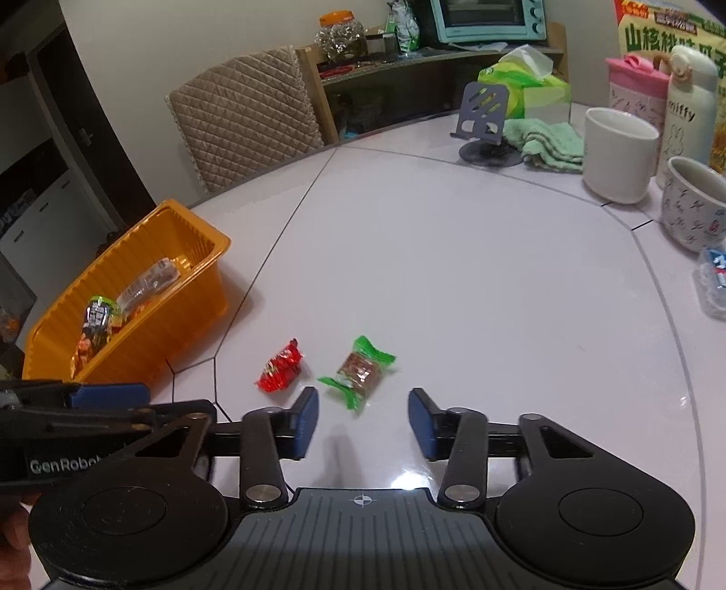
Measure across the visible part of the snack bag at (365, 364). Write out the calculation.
Real size ≈ 3.5 cm
Edges: (341, 391), (380, 350)
Size in the image = √((380 - 341)² + (391 - 350)²) = 57 px
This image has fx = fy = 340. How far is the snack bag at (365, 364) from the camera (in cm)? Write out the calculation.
Depth = focal length · real size / size in the image = 340 · 3.5 / 57 = 20.9 cm
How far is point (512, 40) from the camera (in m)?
0.801
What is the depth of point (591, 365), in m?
0.183
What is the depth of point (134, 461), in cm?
5.8
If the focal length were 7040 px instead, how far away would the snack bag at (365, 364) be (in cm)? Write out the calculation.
Depth = focal length · real size / size in the image = 7040 · 3.5 / 57 = 432.3 cm
